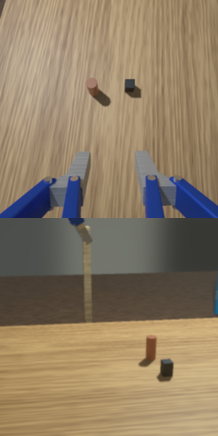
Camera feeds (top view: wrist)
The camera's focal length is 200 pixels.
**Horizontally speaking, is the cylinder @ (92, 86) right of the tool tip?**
No

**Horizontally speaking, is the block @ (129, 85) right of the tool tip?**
Yes

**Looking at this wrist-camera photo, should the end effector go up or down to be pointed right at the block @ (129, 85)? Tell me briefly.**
The answer is up.

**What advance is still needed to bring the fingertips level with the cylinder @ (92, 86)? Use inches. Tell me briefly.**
9.7 inches.

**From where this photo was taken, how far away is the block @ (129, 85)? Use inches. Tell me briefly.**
About 16.4 inches.

